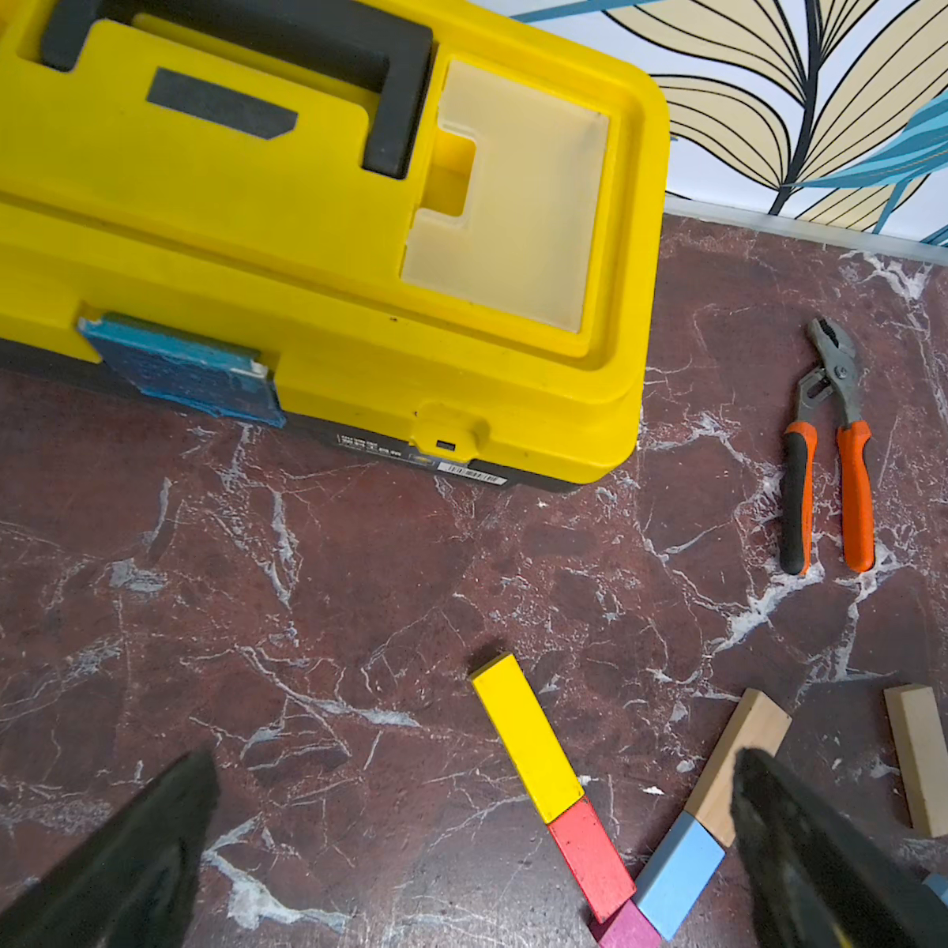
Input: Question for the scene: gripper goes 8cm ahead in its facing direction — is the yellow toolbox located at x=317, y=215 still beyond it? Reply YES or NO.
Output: YES
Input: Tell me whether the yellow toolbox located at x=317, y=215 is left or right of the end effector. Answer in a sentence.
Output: Compared with the jaws, the yellow toolbox located at x=317, y=215 is off to the left.
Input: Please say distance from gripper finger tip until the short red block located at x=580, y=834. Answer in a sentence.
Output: The gap from the gripper tips to the short red block located at x=580, y=834 is around 28.0cm.
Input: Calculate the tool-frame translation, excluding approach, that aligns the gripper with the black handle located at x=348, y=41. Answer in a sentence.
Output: Before approaching the black handle located at x=348, y=41, the arm must first move 4.6cm left and 13.4cm up.
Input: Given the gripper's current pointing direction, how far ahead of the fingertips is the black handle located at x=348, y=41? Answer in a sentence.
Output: Projected onto the approach axis, the distance from the fingertips to the black handle located at x=348, y=41 comes to 18.7cm.
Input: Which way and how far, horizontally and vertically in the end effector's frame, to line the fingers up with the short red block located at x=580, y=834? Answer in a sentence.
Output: To line the gripper up with the short red block located at x=580, y=834 in its own frame, it should move 6.6cm right and 23.9cm down.
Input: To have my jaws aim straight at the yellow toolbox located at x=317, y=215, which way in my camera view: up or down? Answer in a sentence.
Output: In image space, the end effector points at the yellow toolbox located at x=317, y=215 after moving up.
